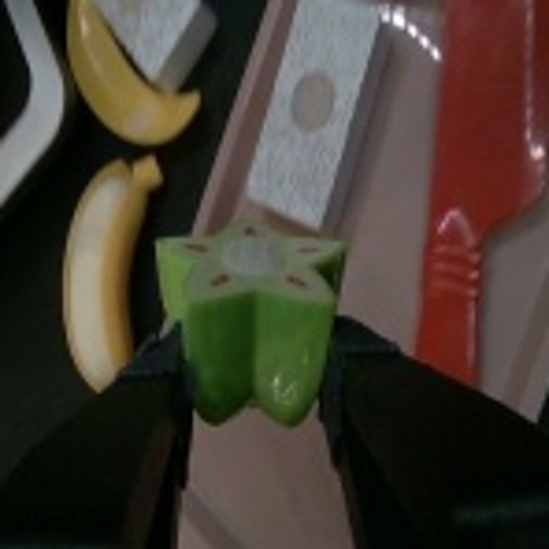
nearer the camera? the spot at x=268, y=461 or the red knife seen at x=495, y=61 The red knife seen at x=495, y=61
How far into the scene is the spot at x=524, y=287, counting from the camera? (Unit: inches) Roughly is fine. 9 inches
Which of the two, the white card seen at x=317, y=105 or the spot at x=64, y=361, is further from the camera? The spot at x=64, y=361
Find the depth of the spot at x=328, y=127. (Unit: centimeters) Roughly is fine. 24 centimeters
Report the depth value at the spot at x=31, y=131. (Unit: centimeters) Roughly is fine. 29 centimeters
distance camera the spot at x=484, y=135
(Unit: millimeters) 227 millimeters
